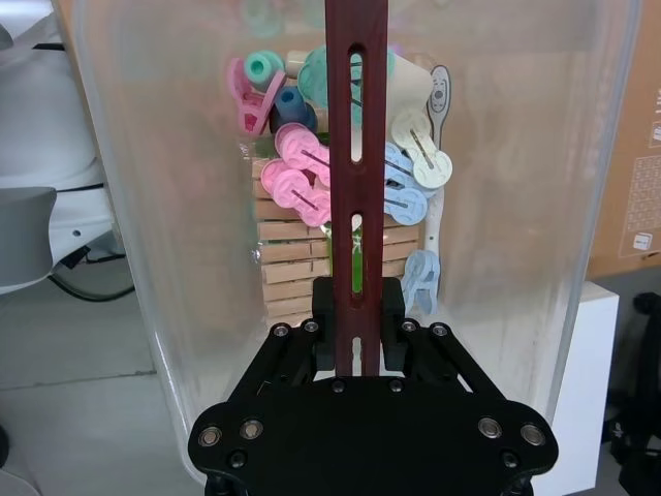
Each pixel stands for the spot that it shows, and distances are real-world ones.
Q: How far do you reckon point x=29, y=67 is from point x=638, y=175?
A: 705 mm
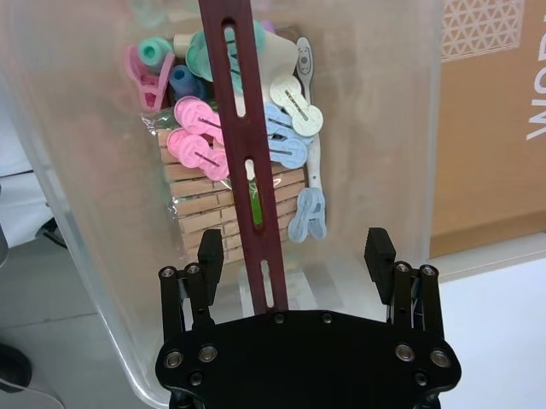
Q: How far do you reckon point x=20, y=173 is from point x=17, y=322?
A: 740 mm
